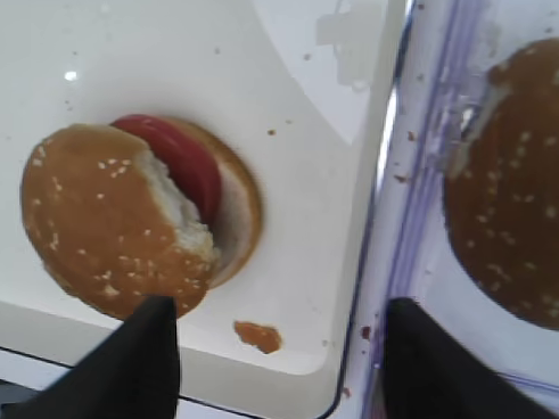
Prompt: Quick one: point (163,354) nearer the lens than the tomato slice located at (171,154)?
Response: Yes

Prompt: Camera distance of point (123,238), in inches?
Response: Roughly 8.0 in.

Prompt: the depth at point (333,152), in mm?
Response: Approximately 231 mm.

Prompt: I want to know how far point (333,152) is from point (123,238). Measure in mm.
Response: 91 mm or so.

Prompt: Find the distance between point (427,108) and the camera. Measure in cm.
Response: I'd say 21.4 cm.

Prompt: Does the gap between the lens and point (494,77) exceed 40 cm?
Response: No

